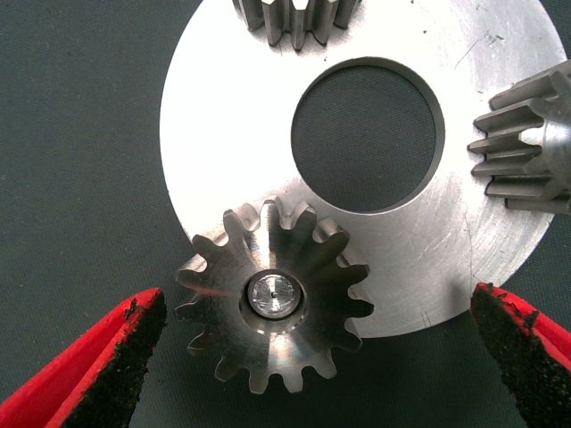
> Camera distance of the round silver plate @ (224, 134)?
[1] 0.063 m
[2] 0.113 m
2
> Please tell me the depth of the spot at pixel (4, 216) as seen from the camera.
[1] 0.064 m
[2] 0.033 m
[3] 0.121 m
3
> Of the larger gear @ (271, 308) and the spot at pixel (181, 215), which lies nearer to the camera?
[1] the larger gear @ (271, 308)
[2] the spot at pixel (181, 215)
1
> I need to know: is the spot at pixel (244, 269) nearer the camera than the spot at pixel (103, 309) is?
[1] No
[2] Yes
2
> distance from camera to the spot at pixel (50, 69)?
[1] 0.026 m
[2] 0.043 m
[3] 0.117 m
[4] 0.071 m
3
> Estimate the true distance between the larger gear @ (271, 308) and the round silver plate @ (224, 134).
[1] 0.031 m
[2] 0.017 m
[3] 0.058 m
3
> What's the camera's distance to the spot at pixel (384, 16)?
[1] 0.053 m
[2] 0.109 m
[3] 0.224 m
2
